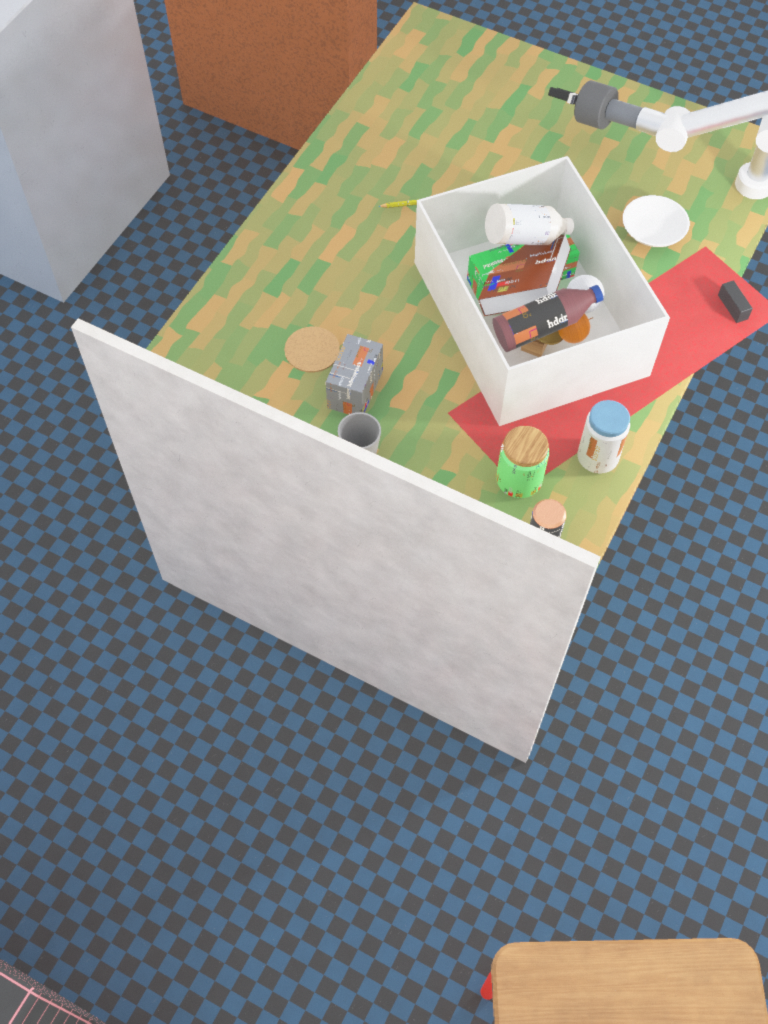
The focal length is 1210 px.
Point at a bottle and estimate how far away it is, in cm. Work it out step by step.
Pixel: (525, 224)
Edges: (485, 224), (573, 224)
Size in pixels = 573 − 485 = 88 px
Real size ≈ 16.8 cm
Distance = focal length × real size / size in pixels = 1210 × 16.8 / 88 = 231.0 cm
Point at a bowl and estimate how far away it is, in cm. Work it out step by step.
Pixel: (656, 221)
Edges: (623, 221), (688, 221)
Size in pixels = 688 − 623 = 65 px
Real size ≈ 12.5 cm
Distance = focal length × real size / size in pixels = 1210 × 12.5 / 65 = 232.7 cm
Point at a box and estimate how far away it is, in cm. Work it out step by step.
Pixel: (354, 375)
Edges: (339, 411), (369, 340)
Size in pixels = √((369 − 339)² + (411 − 340)²) = 77 px
Real size ≈ 13.6 cm
Distance = focal length × real size / size in pixels = 1210 × 13.6 / 77 = 213.7 cm
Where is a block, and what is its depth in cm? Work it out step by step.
Pixel: (735, 301)
Edges: (723, 283), (747, 319)
Size in pixels = √((747 − 723)² + (319 − 283)²) = 43 px
Real size ≈ 8.1 cm
Distance = focal length × real size / size in pixels = 1210 × 8.1 / 43 = 227.9 cm
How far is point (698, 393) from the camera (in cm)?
307.5
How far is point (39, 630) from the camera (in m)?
2.755
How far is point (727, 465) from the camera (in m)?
2.973
